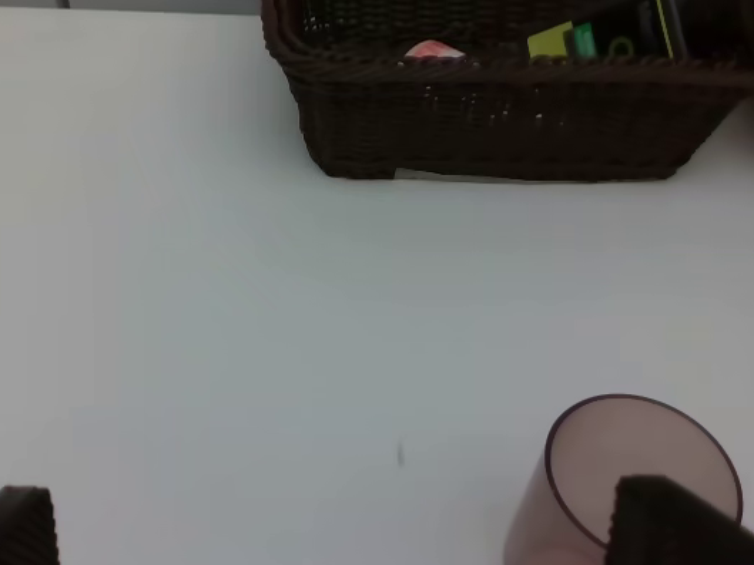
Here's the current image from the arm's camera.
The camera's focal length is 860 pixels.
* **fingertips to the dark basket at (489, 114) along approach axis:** 394 millimeters.
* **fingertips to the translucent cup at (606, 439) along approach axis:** 186 millimeters.
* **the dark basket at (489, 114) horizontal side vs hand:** Right.
